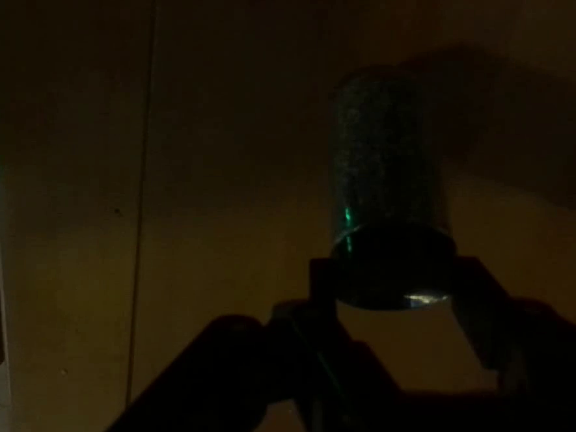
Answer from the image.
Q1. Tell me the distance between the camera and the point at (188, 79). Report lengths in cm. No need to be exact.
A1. The z-distance from the camera to the point at (188, 79) is 23 centimetres.

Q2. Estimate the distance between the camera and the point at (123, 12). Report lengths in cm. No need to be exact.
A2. The camera is separated from the point at (123, 12) by 22 centimetres.

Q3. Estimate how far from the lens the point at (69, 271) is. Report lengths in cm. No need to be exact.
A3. The point at (69, 271) lies at roughly 29 centimetres from the camera.

